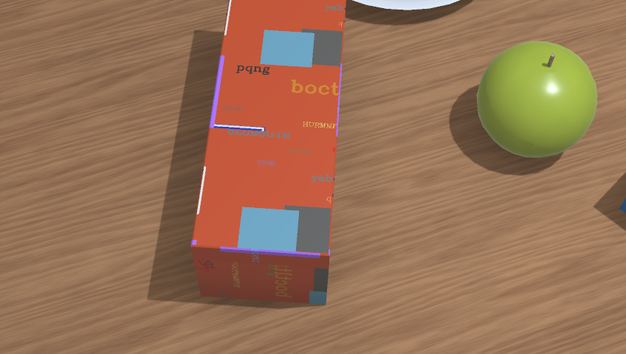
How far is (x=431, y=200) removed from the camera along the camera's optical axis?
577mm

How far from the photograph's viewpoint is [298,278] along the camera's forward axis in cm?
50.9

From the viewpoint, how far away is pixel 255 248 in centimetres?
48.4

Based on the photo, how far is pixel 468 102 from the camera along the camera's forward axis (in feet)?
2.027

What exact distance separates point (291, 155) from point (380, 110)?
11.8 centimetres

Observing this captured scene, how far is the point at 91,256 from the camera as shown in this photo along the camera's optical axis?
1.811ft

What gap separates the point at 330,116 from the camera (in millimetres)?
529

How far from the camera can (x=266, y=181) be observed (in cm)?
50.6

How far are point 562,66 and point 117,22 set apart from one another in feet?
1.013

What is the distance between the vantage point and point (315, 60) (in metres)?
0.551

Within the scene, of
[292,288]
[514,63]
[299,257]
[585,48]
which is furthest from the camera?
[585,48]

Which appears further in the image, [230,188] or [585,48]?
[585,48]

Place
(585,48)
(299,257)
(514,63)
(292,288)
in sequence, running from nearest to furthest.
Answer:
(299,257)
(292,288)
(514,63)
(585,48)

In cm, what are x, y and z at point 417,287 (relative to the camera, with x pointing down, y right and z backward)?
(6.6, 6.2, -54.5)

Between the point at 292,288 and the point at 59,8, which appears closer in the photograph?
the point at 292,288

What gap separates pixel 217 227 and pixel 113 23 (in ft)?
0.744

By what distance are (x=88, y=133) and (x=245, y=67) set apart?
0.407 feet

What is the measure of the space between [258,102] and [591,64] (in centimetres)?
25.1

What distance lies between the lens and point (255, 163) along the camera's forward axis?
512mm

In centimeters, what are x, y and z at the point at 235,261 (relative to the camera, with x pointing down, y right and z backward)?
(4.6, -4.2, -49.6)

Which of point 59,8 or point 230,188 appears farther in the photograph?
point 59,8

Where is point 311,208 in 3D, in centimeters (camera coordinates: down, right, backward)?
(1.7, -0.1, -49.7)

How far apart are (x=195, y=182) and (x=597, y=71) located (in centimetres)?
28.8
